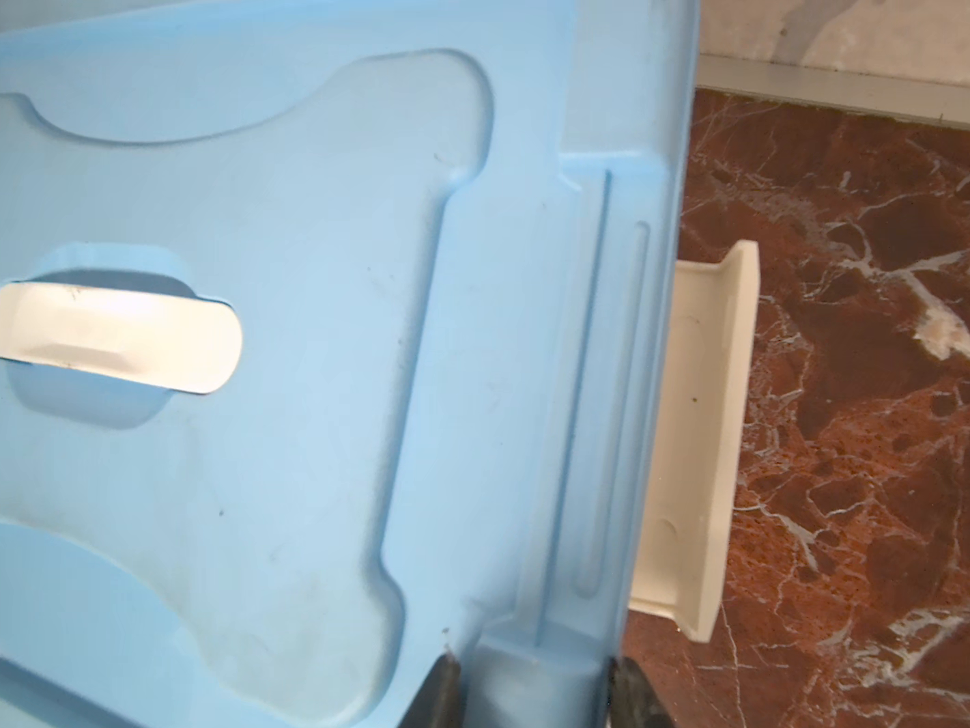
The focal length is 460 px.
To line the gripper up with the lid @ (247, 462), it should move eight centimetres left and two centimetres up.
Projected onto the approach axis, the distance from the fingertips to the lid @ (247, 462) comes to five centimetres.
